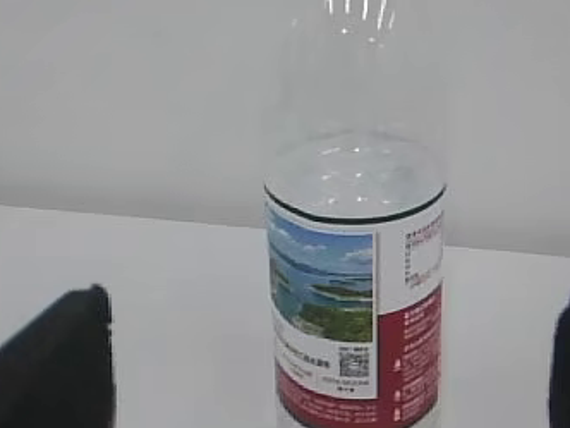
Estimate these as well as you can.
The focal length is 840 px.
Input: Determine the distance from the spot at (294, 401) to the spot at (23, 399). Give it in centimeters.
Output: about 22.6 centimeters
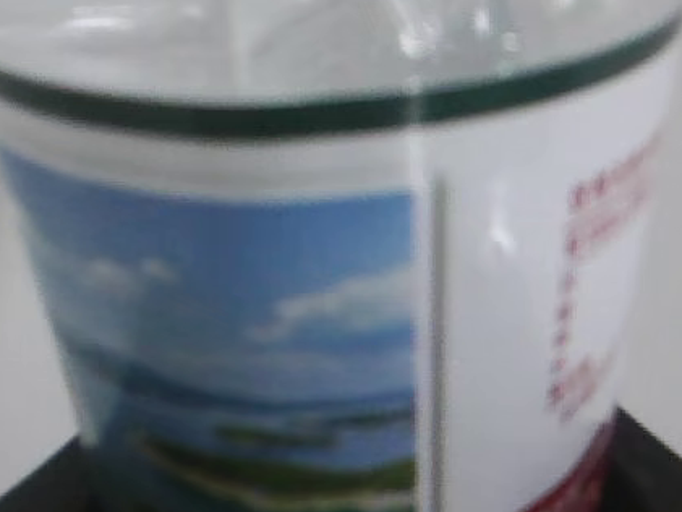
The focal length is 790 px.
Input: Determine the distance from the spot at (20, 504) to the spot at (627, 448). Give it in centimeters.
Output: about 6.7 centimeters
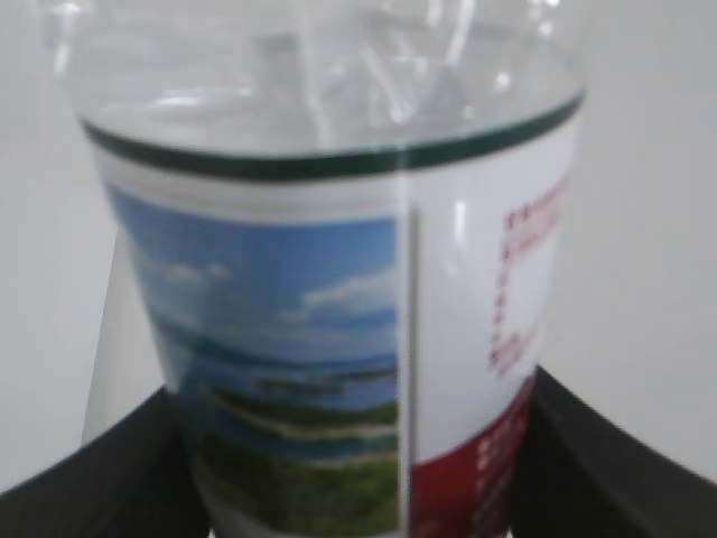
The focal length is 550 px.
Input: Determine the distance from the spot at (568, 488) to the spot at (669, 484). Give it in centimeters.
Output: about 1.4 centimeters
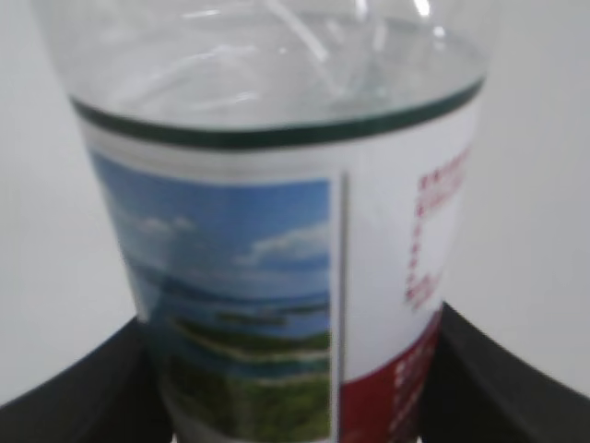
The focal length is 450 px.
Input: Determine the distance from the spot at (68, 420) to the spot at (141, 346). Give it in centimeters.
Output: about 2.3 centimeters
